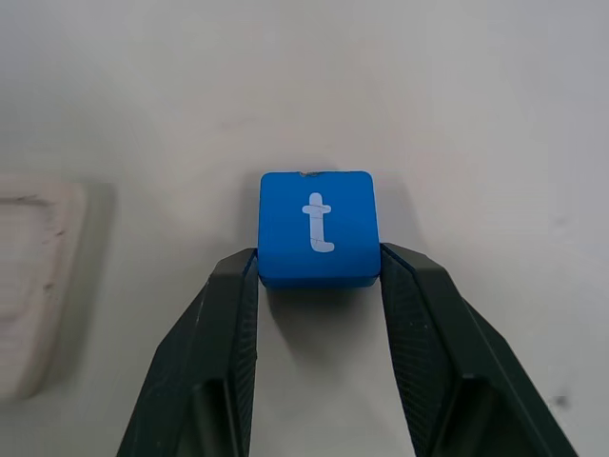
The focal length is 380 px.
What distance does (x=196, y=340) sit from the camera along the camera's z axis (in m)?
0.064

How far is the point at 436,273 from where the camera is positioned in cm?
7.5

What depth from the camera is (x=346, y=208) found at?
0.340 ft

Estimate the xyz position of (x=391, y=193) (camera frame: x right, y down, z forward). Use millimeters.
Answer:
(30, -11, 123)

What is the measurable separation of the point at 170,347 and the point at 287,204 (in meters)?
0.052

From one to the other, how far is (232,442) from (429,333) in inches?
1.54

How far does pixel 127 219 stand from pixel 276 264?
0.052m

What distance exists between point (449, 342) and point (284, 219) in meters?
0.054

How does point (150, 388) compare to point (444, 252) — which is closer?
point (150, 388)

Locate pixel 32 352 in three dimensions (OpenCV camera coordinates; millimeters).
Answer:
(-69, 32, 97)

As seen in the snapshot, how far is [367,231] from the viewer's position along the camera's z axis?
10.0cm

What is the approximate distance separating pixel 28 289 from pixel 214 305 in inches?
2.59

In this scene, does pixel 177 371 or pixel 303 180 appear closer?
pixel 177 371

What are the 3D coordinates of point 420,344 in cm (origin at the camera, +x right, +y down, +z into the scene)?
(2.2, 2.2, 7.0)

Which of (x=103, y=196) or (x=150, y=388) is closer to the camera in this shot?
(x=150, y=388)

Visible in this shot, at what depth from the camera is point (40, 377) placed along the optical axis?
0.097 metres

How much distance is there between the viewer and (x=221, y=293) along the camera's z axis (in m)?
0.073

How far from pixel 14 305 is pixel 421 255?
10.6cm

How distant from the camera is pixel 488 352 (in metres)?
0.061

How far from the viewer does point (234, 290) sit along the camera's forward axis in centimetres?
7.4

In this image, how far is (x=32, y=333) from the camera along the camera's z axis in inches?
3.75
